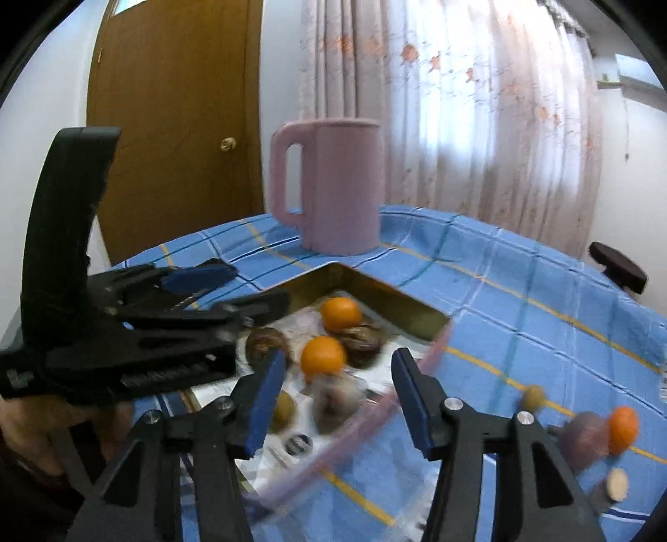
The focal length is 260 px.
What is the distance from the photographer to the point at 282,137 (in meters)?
0.30

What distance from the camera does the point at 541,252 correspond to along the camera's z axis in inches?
11.59

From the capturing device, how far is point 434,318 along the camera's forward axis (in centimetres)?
20.8

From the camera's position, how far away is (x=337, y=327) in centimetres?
23.4

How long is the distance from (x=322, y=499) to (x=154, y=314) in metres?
0.14

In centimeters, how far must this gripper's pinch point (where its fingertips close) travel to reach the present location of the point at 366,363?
8.8

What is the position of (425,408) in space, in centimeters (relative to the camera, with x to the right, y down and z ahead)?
(3.0, 4.1, 7.6)

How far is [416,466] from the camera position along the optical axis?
132 millimetres

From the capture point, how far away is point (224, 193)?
93.2cm

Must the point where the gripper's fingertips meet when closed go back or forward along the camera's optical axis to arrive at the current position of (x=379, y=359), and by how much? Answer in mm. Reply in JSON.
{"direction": "forward", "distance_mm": 87}

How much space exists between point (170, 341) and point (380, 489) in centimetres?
14.4

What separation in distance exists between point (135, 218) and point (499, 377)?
1.18 metres

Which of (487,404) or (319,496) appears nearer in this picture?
(319,496)

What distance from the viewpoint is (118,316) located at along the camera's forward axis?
85 millimetres

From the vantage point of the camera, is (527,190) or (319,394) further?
(527,190)

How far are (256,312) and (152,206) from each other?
3.337ft

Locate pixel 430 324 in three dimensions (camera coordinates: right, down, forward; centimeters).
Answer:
(8.3, 3.3, 21.3)

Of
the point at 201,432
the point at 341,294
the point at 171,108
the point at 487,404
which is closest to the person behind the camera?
the point at 201,432

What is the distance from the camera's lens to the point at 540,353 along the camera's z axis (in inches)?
8.00

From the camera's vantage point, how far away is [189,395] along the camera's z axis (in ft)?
0.56

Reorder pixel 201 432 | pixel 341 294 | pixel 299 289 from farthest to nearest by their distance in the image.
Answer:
pixel 341 294 → pixel 299 289 → pixel 201 432

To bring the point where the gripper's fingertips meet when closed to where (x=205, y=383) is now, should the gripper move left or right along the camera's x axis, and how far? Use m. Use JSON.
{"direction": "left", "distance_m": 0.051}

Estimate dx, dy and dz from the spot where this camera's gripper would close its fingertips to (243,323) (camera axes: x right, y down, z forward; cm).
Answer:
(-4.8, -1.8, -0.8)

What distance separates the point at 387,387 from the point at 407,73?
1119 millimetres

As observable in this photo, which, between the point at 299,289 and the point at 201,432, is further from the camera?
the point at 299,289

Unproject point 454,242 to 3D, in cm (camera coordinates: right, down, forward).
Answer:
(18.8, -7.1, 37.4)

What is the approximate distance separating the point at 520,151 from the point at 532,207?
385 mm
